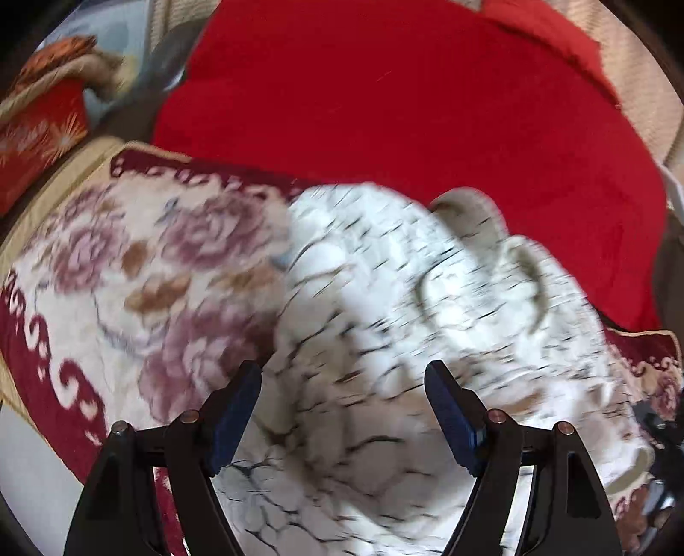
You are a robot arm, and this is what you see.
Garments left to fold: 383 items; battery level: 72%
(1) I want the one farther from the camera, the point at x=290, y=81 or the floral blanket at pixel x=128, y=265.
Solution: the point at x=290, y=81
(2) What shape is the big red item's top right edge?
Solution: Curved and rounded
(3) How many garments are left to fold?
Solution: 383 items
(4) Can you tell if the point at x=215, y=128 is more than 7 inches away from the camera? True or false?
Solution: true
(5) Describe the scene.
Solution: A crumpled white garment with a dark, vein-like pattern lies on a cream and maroon floral fabric. A large red cushion or cloth is behind it. Two dark gripper fingers reach in from the bottom of the view.
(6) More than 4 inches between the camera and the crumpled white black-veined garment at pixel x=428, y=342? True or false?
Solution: true
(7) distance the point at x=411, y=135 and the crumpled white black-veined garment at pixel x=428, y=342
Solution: 12.6 inches
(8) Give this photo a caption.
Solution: A robot gripper hovers over a rumpled, patterned garment on a flowery cover.
